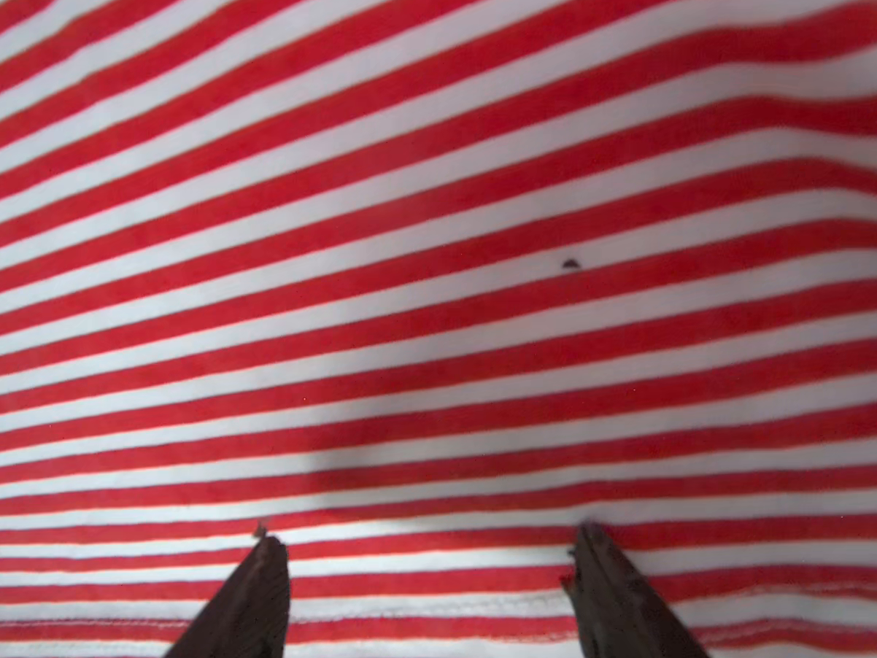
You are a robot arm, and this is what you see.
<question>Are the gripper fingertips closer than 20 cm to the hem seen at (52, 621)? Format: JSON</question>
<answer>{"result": true}</answer>
